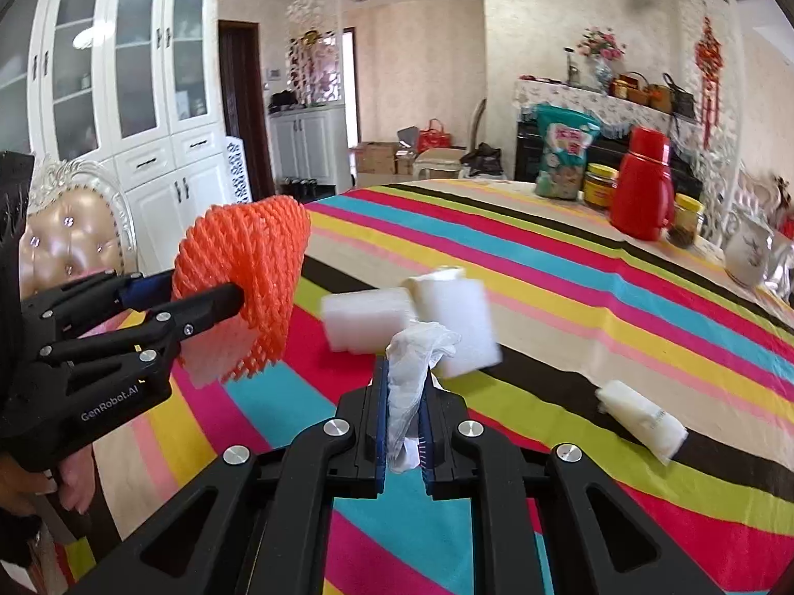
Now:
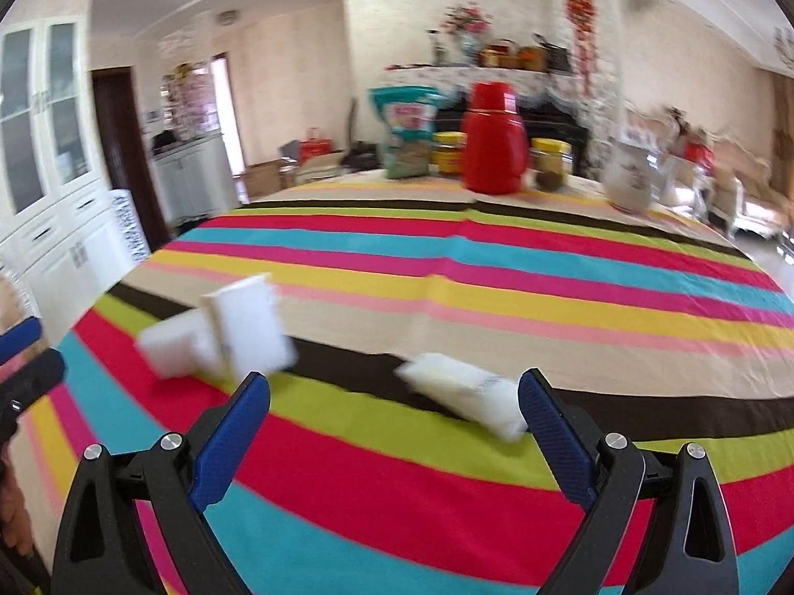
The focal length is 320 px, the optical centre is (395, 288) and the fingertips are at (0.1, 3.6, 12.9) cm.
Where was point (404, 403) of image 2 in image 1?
[589, 420]
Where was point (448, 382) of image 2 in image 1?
[635, 409]
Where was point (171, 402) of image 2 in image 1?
[340, 377]
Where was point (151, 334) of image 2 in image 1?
[335, 304]
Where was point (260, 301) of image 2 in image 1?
[474, 299]
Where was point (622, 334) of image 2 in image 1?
[731, 395]
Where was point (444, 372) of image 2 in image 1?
[632, 400]
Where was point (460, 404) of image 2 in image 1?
[639, 428]
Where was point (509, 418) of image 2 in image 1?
[672, 445]
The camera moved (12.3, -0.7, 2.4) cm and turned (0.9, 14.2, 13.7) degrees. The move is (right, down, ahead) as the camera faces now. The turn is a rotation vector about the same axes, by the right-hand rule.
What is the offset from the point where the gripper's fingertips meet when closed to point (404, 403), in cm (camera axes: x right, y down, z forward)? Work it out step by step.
In image 1: (589, 420)
Lens distortion: too large to triangulate
Estimated depth ≈ 23.0 cm
Right of the camera ≈ 0.7 cm
Down from the camera ≈ 8.7 cm
From the fingertips = (right, down, depth) − fingertips = (0.7, 8.7, 23.0) − (0.1, 3.6, 12.9) = (0.6, 5.1, 10.1) cm
Would closing now pinch that exact spot? no
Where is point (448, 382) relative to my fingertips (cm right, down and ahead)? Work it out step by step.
In image 1: (635, 409)
Lens distortion: too large to triangulate
Estimated depth ≈ 21.4 cm
Right of the camera ≈ 3.7 cm
Down from the camera ≈ 6.5 cm
From the fingertips = (right, down, depth) − fingertips = (3.7, 6.5, 21.4) − (0.1, 3.6, 12.9) = (3.6, 2.9, 8.5) cm
Would closing now pinch that exact spot? no
